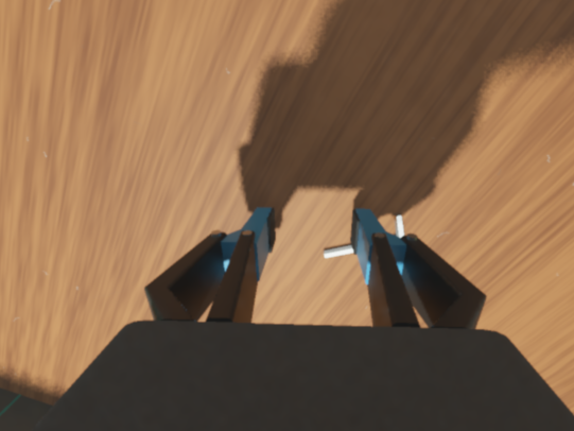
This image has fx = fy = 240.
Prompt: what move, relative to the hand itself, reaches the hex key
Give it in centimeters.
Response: 2.5cm right, 2.1cm down and 0.4cm forward in the gripper frame.

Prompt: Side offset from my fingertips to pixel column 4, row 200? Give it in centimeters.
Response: Maybe 21.8cm left.

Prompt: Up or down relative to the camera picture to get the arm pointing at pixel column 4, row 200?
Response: Camera frame says up.

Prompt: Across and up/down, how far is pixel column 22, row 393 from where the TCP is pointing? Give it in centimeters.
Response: The move is 31.1cm left and 21.4cm down.

